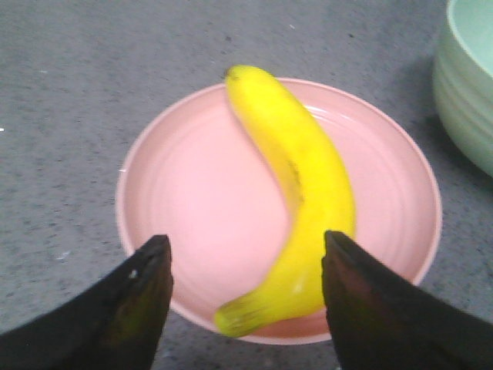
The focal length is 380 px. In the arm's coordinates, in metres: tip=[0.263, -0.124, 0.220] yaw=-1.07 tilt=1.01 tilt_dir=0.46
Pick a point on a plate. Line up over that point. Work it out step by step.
Plate: pixel (192, 208)
Going straight down, the gripper lands at: (230, 336)
Gap right in the picture ≈ -0.026 m
Gap up in the picture ≈ 0.088 m
Picture right, in the arm's axes = (cos(yaw), sin(yaw)) = (cos(-1.07), sin(-1.07)) = (0.480, -0.877)
Picture up, in the arm's axes = (-sin(yaw), cos(yaw)) = (0.877, 0.480)
Move = gap right · picture right + gap up · picture up = -0.026 · (0.480, -0.877) + 0.088 · (0.877, 0.480) = (0.065, 0.065) m
New position = tip + move = (0.263, -0.124) + (0.065, 0.065) = (0.328, -0.059) m
Distance to move = √(0.065² + 0.065²) = 0.092 m
Lined up to begin with (within 0.02 m)? 0.092 ≥ 0.02, so no
